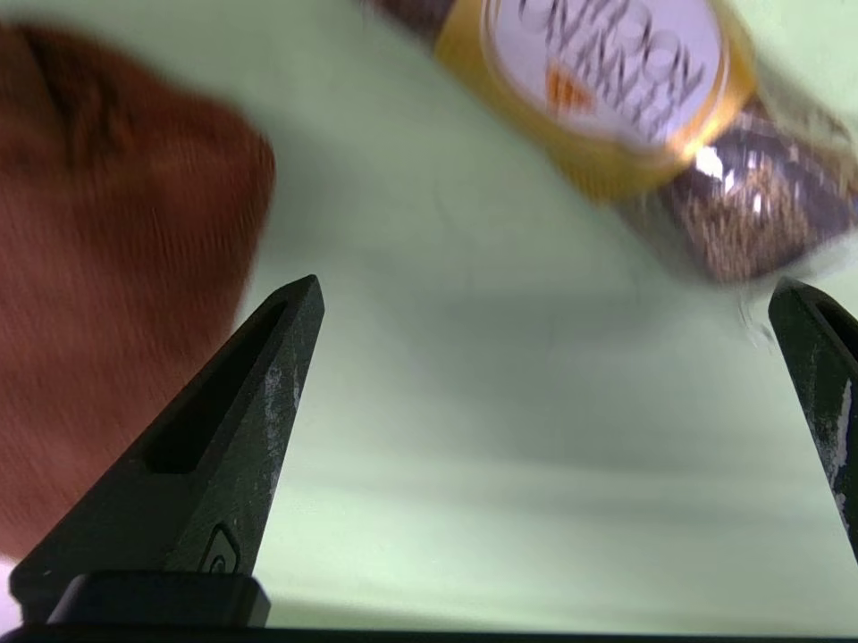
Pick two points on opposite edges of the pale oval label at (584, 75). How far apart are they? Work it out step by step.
Actual size ≈ 3.2 cm
Endpoints: (502, 75), (717, 75)
Apparent size = 717 - 502 = 215 px
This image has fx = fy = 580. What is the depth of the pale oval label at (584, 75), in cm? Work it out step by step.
Depth = focal length × actual size / apparent size = 580 × 3.2 / 215 = 8.6 cm
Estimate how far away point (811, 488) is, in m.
0.158
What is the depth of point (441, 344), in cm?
15.5
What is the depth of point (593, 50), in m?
0.084
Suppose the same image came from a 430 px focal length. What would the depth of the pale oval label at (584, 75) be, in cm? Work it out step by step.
Depth = focal length × actual size / apparent size = 430 × 3.2 / 215 = 6.4 cm
